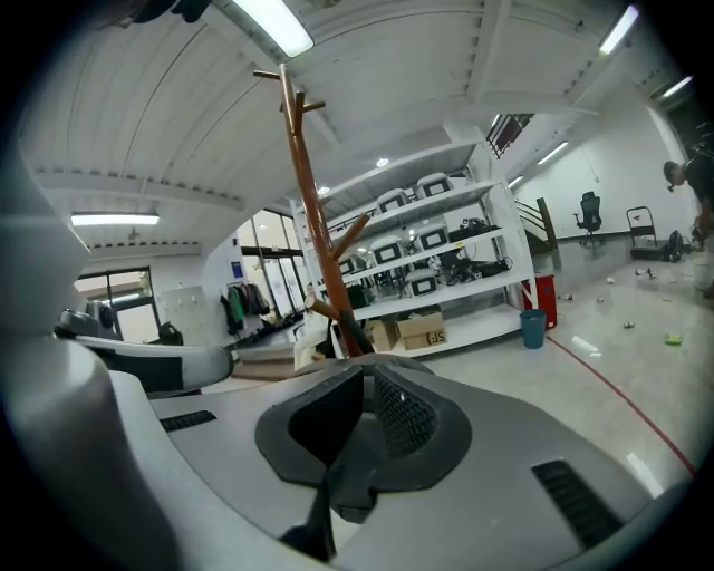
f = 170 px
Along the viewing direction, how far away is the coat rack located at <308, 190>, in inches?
Roughly 10.5 in

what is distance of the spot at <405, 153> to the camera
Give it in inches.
Roughly 86.2 in

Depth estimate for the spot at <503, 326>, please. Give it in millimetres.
Roughly 1233 mm

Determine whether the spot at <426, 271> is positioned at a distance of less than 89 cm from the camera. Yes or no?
No

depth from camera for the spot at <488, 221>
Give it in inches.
Roughly 60.2 in

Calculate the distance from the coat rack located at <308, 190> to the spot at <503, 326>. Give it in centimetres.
Roughly 173.8 cm

